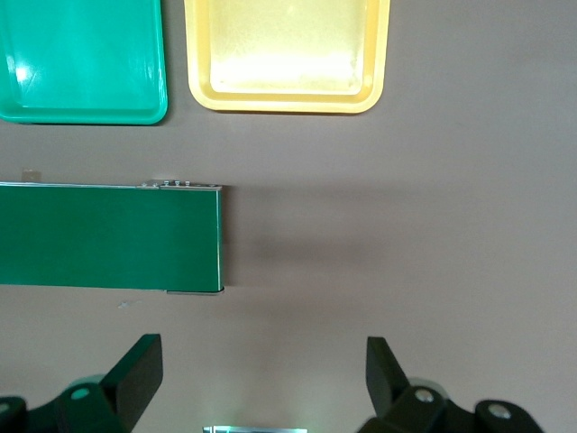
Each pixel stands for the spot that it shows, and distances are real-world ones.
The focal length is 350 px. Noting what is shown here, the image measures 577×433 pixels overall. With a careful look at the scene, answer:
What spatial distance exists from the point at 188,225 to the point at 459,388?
0.56 metres

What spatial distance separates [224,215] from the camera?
1.802 feet

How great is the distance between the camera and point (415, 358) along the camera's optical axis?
61.3cm

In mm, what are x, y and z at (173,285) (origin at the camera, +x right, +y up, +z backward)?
(-170, -98, -506)

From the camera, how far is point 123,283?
505 millimetres

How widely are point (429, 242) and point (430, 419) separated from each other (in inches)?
19.61

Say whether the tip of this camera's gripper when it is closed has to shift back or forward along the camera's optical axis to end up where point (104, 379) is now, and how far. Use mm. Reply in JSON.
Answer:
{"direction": "back", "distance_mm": 48}

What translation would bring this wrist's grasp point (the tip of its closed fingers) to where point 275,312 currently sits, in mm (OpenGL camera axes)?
(-15, -101, -429)

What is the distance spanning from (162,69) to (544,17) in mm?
526

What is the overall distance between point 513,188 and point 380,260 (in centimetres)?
22.9

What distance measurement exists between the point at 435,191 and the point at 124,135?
47.9 centimetres

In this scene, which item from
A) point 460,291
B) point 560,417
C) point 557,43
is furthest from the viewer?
point 560,417

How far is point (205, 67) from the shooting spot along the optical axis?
485 mm

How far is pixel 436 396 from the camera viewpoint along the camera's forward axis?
10.3cm

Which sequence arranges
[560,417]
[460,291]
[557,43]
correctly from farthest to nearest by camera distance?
[560,417] > [460,291] > [557,43]

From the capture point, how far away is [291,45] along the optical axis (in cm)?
48.4

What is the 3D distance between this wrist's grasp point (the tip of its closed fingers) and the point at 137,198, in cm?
37.7

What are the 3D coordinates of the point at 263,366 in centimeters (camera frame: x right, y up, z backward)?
(-4.8, -26.6, -62.2)

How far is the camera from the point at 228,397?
641 mm

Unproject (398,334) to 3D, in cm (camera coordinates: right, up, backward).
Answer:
(18.7, -20.1, -60.0)

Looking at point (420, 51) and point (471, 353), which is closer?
point (420, 51)

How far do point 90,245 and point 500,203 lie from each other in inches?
24.20

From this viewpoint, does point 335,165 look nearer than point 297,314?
Yes

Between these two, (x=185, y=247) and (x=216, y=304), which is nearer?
(x=185, y=247)

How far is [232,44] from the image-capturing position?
48.4 centimetres

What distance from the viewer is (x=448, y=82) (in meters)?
0.49

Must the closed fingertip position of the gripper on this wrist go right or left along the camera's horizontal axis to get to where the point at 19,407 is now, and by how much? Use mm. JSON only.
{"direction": "left", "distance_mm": 69}
